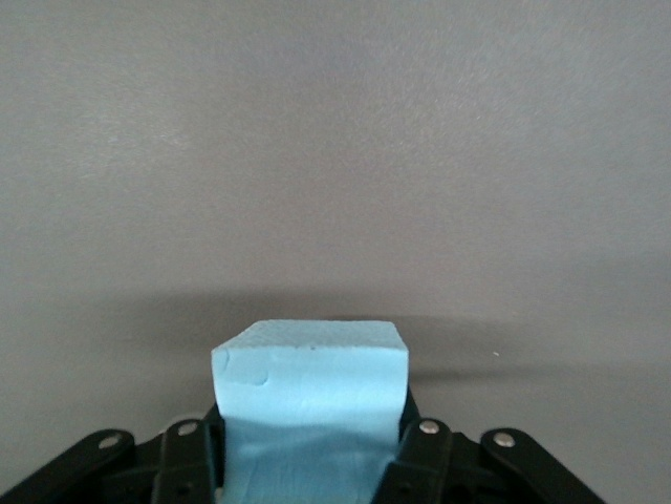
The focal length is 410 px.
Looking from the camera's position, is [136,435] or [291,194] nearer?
[291,194]

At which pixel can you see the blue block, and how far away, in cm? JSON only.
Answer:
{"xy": [308, 404], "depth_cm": 12.3}

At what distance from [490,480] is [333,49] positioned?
0.19m

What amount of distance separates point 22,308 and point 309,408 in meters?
0.19

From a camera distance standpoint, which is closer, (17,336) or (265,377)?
(265,377)

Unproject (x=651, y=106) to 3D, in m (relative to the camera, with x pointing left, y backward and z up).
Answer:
(-0.148, -0.190, 0.069)

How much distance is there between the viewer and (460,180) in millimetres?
199

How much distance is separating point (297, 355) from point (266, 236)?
97mm

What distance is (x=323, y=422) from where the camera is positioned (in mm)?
123

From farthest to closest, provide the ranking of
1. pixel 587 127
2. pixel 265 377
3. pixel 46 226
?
1. pixel 46 226
2. pixel 587 127
3. pixel 265 377

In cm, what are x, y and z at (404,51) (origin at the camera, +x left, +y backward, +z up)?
(-3.2, -19.4, 9.7)

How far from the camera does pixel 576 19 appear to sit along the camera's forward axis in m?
0.19

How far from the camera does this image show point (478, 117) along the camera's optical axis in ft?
0.64

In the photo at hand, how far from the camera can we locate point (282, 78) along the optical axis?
0.20m

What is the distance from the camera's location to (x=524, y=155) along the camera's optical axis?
0.643ft

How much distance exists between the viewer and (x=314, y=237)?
0.21 meters

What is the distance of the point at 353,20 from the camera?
0.19 meters

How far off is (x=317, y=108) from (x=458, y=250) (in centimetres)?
9.9
